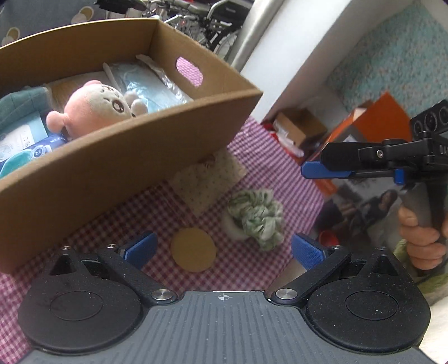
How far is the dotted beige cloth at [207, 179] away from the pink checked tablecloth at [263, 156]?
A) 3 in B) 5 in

B

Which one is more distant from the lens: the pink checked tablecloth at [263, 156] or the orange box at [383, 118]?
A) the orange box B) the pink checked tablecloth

A

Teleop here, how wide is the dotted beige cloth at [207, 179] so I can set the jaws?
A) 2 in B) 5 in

A

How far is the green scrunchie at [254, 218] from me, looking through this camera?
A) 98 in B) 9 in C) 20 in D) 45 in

B

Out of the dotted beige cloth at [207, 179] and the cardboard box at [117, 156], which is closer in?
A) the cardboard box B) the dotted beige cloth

A

